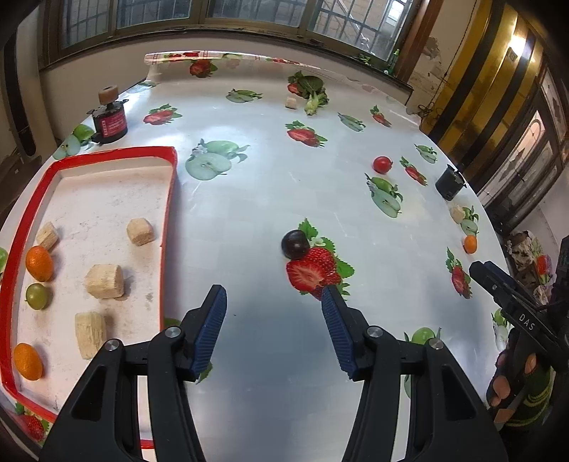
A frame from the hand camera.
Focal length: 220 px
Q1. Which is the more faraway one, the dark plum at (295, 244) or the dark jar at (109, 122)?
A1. the dark jar

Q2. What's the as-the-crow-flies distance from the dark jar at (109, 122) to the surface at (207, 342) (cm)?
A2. approx. 34.8 cm

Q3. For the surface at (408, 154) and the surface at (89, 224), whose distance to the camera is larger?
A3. the surface at (408, 154)

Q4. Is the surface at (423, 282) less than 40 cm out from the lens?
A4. yes

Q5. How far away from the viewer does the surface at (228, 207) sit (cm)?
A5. approx. 23.4 cm

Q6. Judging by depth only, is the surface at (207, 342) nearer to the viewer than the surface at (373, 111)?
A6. yes

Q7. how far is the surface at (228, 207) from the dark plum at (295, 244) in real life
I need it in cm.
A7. approx. 8.5 cm

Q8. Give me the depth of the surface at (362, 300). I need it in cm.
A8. approx. 20.4 cm

